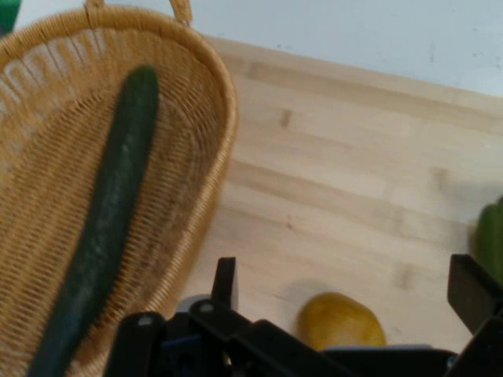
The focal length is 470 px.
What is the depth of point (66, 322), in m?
0.317
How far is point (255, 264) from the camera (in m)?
0.403
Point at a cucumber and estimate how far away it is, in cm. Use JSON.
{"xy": [91, 272], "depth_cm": 33.7}
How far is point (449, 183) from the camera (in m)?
0.418
